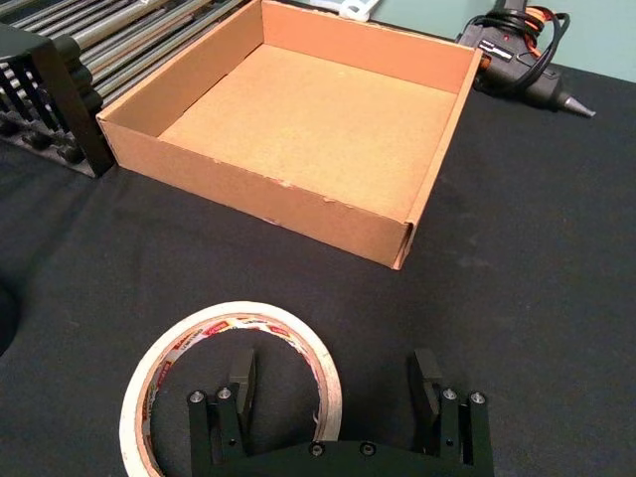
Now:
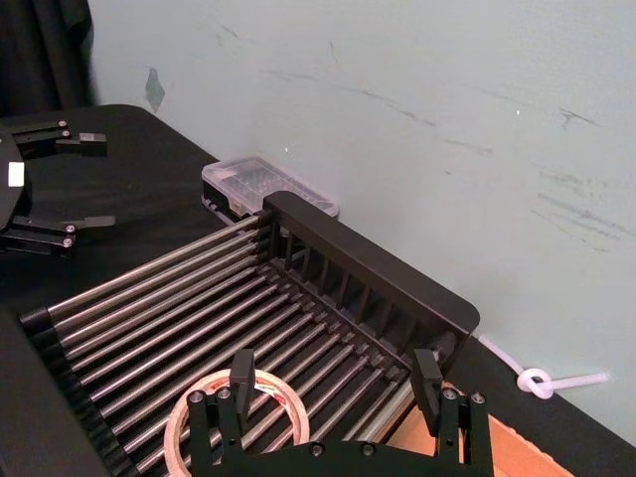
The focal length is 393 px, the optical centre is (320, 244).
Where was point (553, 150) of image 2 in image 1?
out of view
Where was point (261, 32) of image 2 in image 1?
out of view
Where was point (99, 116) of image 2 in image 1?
out of view
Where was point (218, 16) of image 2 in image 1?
out of view
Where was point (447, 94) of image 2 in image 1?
out of view
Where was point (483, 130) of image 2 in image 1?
out of view
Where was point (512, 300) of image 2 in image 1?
out of view
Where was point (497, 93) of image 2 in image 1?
out of view
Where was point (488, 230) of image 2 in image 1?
out of view
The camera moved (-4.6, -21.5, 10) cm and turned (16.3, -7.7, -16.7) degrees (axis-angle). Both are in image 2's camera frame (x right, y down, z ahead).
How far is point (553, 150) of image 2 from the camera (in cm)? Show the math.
In image 1: out of view, so can't triangulate
Depth by eye: about 28.1 cm
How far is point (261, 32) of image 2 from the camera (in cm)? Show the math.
In image 1: out of view, so can't triangulate
Depth by eye: about 45.1 cm
